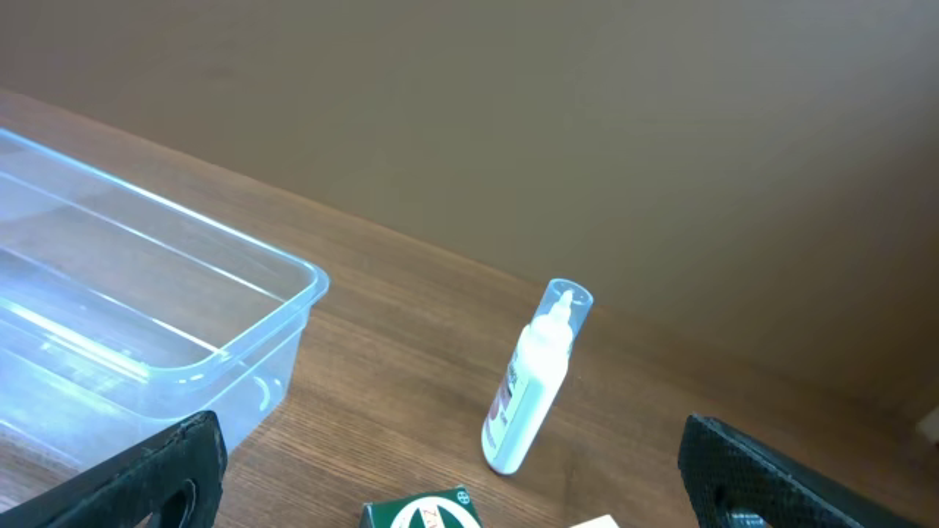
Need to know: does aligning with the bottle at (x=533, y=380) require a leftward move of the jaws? no
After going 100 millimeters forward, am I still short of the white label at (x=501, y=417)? yes
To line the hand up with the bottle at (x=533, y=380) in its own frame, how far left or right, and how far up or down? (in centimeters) 4.1 centimeters to the right / 12.0 centimeters down
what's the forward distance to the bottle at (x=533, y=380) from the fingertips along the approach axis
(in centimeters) 16.9 centimeters
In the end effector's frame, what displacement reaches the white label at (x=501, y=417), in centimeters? 2.3 centimeters to the right / 16.0 centimeters down / 18.0 centimeters forward
